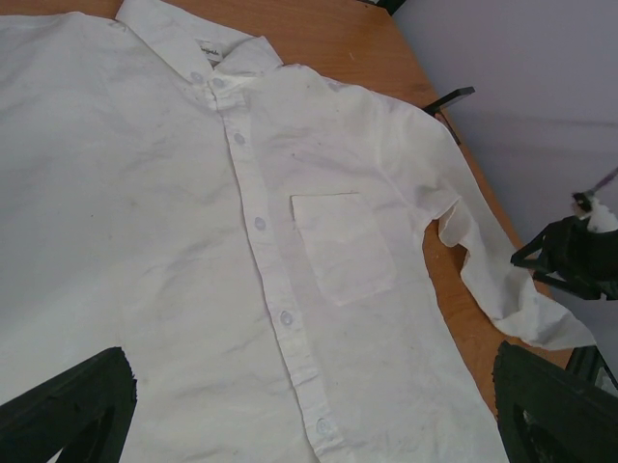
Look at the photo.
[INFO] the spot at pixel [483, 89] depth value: 0.687 m
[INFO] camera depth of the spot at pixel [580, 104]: 0.594 m
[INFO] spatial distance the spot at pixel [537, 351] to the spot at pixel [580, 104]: 0.394 m
